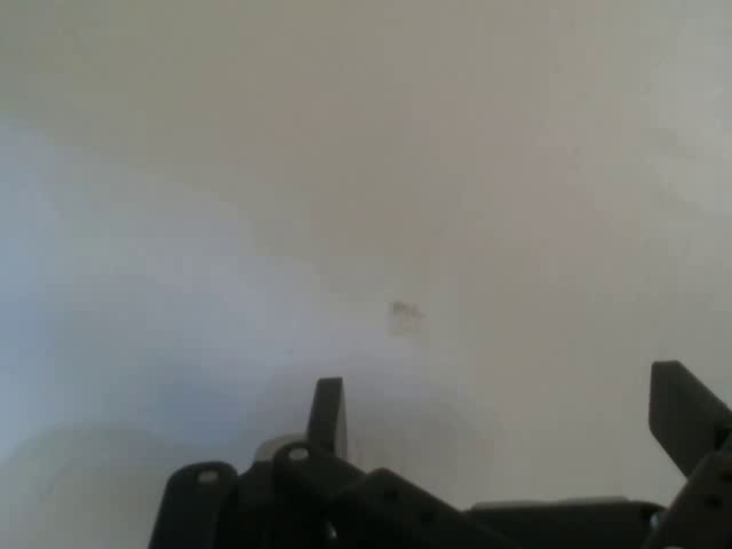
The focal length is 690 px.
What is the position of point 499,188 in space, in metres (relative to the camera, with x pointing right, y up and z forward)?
(0.066, 0.043, 0.345)

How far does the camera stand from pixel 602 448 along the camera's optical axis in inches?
13.51

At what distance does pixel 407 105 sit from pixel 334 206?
0.06 m

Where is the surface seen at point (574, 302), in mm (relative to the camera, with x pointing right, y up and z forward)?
(103, -14, 343)

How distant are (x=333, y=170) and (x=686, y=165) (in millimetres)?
171

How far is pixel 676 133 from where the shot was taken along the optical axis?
0.34m

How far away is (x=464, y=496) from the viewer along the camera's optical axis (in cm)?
35.1

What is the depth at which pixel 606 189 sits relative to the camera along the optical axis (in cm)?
33.9

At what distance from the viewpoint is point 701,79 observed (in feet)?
1.09

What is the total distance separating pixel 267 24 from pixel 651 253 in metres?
0.22

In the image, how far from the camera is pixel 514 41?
0.34 metres

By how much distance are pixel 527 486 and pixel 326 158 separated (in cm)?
19.4

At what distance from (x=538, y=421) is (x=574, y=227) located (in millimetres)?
98

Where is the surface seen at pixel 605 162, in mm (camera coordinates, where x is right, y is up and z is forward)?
(116, 54, 339)

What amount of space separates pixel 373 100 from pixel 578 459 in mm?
206

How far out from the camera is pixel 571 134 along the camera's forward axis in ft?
1.12

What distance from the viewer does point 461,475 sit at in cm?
35.1

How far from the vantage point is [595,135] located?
33.9 centimetres
